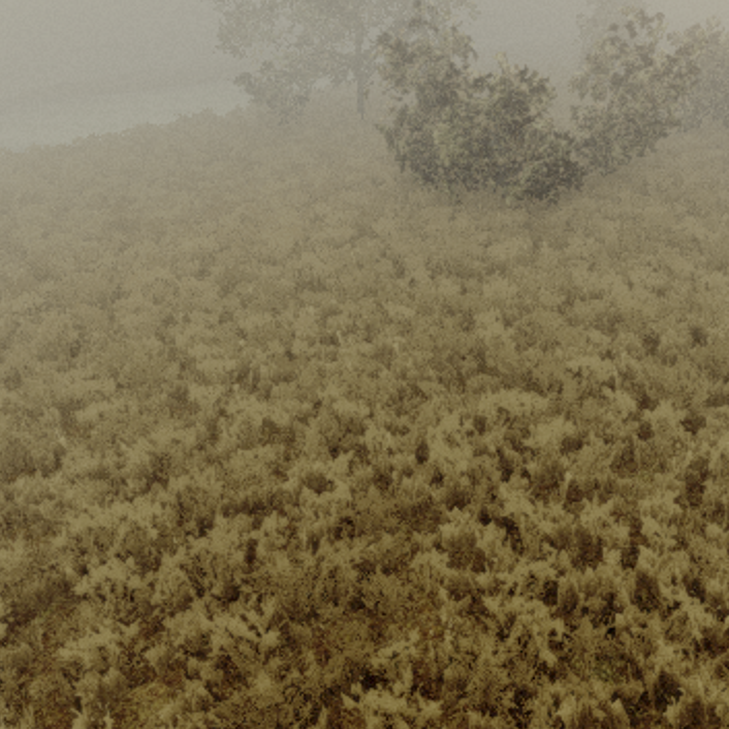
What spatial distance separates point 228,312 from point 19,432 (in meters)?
3.92

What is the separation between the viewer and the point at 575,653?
555 cm

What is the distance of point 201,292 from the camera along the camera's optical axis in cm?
1158

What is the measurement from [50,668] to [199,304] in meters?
6.37

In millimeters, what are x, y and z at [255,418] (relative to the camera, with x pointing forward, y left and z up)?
(8285, 1273, -576)

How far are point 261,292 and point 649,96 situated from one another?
10286 millimetres

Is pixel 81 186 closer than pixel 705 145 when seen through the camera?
No

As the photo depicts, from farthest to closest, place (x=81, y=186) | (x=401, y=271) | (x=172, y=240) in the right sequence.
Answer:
(x=81, y=186), (x=172, y=240), (x=401, y=271)

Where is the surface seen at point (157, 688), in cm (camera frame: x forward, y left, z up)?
(589, 160, -251)

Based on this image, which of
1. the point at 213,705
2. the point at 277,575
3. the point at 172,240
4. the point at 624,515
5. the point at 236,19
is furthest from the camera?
the point at 236,19

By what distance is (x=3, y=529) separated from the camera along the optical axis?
784 cm

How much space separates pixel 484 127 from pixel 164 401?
891cm

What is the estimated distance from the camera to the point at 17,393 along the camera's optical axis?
9.40 m

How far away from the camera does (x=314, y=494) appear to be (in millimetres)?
7018

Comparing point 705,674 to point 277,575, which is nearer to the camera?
point 705,674

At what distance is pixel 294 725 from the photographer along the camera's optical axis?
5105 mm

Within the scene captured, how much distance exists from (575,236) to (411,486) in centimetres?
785

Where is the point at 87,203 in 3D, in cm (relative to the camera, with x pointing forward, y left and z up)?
(1891, 765, 463)

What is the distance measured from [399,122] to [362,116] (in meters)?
13.3

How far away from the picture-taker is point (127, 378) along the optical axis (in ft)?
31.5
